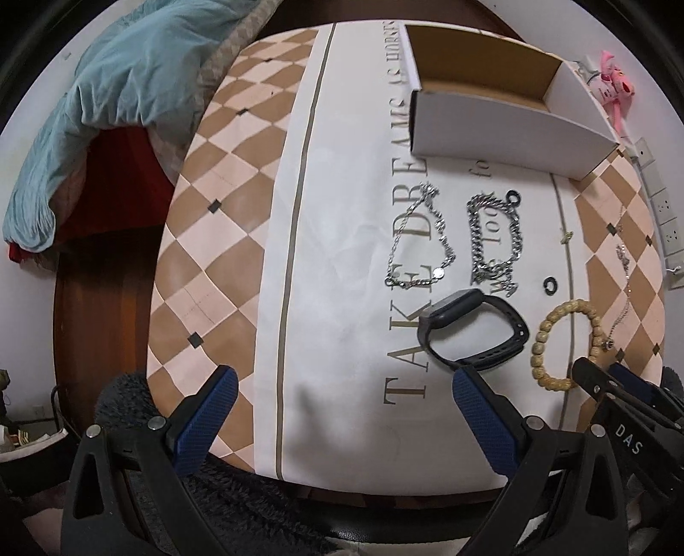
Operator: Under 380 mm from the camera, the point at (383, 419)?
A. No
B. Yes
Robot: B
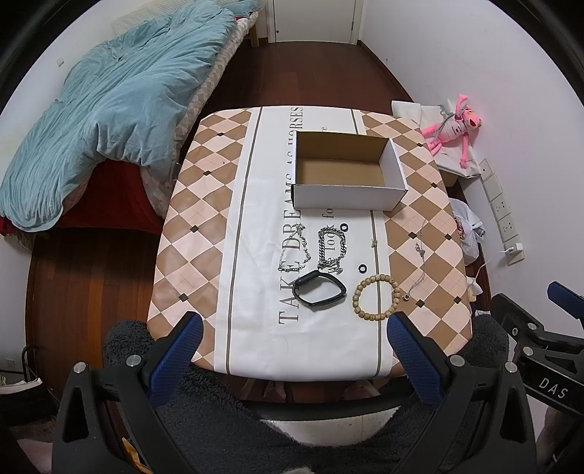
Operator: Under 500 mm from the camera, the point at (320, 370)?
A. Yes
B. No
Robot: A
